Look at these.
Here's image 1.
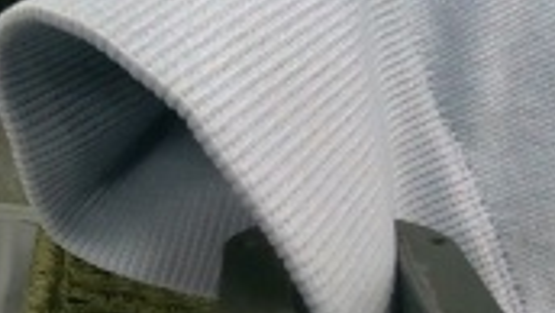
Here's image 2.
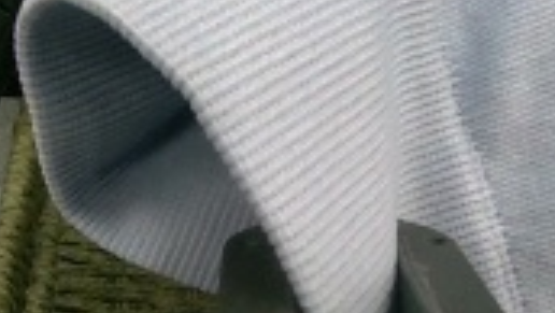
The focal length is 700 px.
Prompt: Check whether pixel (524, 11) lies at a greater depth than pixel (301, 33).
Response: Yes.

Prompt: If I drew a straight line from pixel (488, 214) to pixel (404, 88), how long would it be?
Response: Pixel (404, 88) lies at a distance from pixel (488, 214) of about 2.9 centimetres.

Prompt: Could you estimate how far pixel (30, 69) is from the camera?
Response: By my estimate, pixel (30, 69) is 9.6 centimetres from the camera.

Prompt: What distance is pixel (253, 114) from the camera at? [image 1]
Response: Pixel (253, 114) appears at a camera distance of 8.3 centimetres.

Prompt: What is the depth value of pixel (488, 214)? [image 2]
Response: Relative to the camera, pixel (488, 214) sits at a depth of 12.2 centimetres.

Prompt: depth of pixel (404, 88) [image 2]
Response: In camera coordinates, pixel (404, 88) has a depth of 11.0 centimetres.

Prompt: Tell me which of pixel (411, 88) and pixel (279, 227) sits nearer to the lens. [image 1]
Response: Of pixel (411, 88) and pixel (279, 227), the camera is closer to pixel (279, 227).

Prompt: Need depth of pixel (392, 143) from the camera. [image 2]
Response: The photo places pixel (392, 143) at a depth of 10.1 centimetres.

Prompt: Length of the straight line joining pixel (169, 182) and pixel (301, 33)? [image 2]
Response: A string stretched from pixel (169, 182) to pixel (301, 33) would measure 4.7 centimetres.

